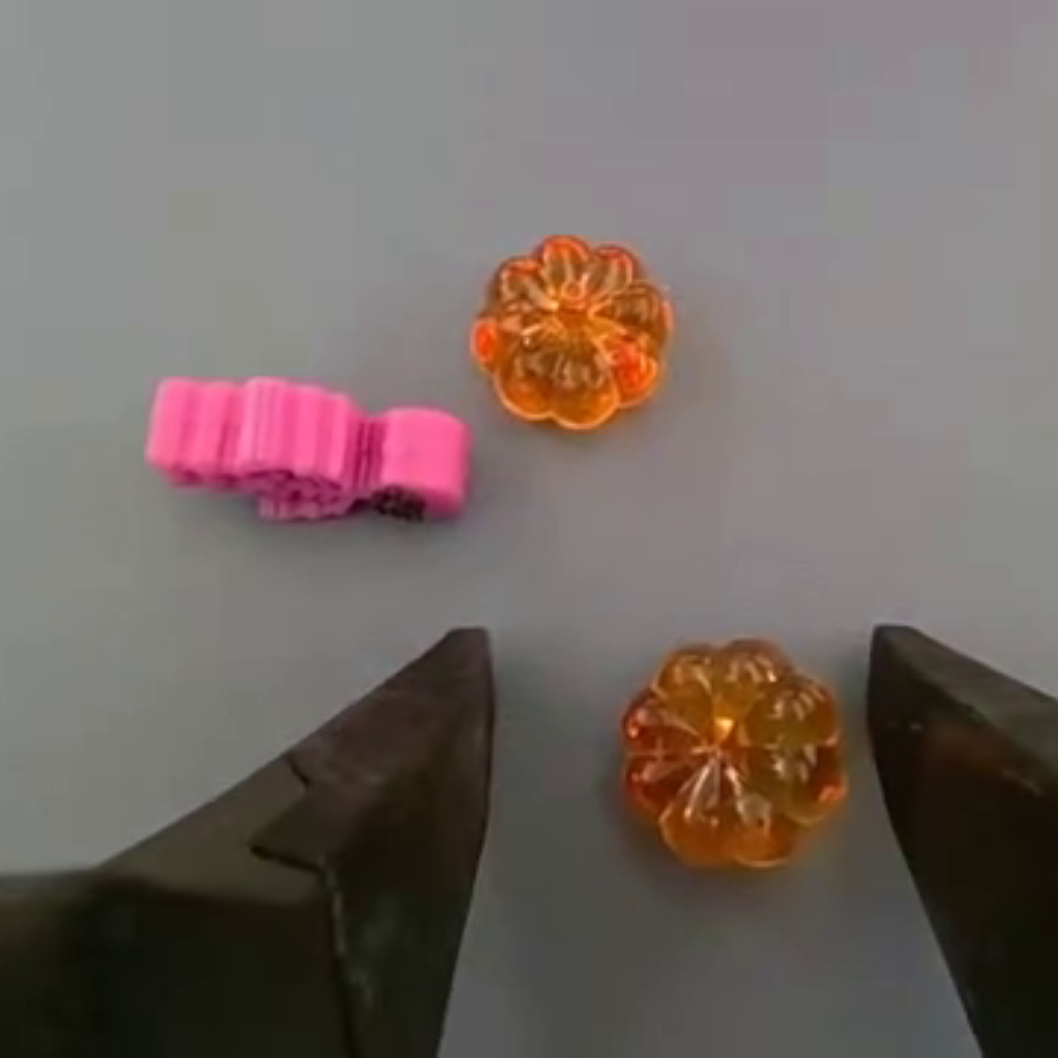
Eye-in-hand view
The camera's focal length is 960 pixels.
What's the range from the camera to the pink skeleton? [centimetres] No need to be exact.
10 cm.
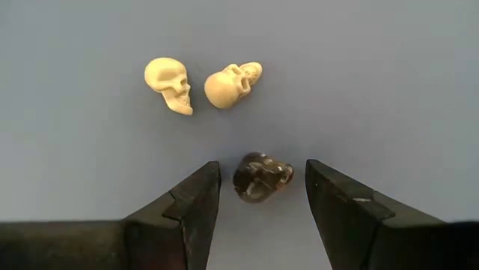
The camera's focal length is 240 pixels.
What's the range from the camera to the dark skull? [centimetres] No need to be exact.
10 cm.
